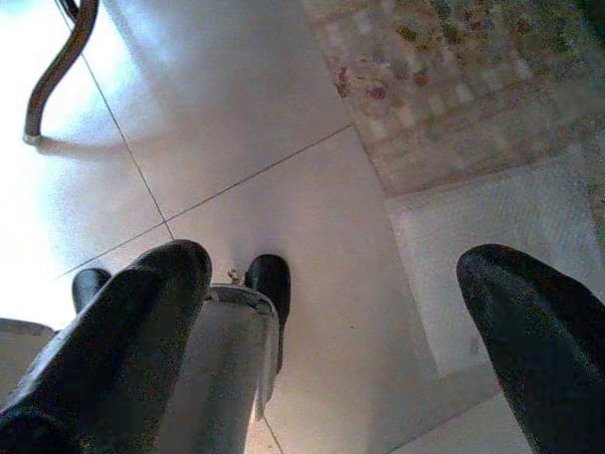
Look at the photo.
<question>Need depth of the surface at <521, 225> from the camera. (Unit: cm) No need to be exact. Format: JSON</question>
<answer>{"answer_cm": 64}</answer>
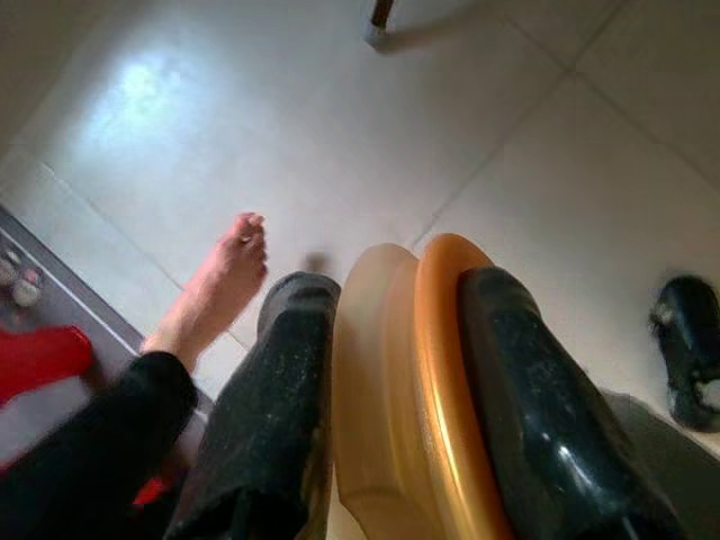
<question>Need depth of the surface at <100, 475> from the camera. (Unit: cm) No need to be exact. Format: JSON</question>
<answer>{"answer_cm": 33}</answer>
